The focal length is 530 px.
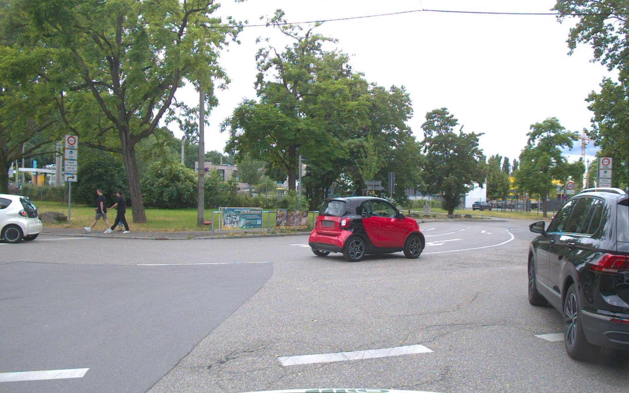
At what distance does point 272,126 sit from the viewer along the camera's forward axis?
2877 cm

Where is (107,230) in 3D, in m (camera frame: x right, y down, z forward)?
(-8.92, 1.50, 22.22)

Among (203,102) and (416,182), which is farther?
(416,182)

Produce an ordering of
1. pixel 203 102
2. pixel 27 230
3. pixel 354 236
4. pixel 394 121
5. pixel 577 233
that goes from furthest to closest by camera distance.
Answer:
1. pixel 394 121
2. pixel 203 102
3. pixel 27 230
4. pixel 354 236
5. pixel 577 233

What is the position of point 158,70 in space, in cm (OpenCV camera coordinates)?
(-647, -470, 2118)

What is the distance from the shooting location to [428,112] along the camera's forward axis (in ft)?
209

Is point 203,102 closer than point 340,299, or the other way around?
point 340,299

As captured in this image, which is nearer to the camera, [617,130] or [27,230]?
[27,230]

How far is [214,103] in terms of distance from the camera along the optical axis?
85.9ft

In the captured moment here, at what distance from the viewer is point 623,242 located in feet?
15.1

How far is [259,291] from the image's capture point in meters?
8.60

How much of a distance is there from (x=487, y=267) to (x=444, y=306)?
5142 millimetres

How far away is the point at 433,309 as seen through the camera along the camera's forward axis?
724 cm

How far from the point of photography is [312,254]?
1363cm

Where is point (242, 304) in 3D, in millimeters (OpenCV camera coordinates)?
(-1079, 1478, 7404)

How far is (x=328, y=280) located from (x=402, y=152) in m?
40.0

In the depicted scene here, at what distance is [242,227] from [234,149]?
9053 mm

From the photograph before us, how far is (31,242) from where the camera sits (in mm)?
16727

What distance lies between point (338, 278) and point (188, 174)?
3558 centimetres

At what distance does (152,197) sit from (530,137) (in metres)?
52.5

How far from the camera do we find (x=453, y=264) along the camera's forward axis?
12517 mm

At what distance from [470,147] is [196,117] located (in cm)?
4230

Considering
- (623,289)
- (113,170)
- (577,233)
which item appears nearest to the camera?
(623,289)
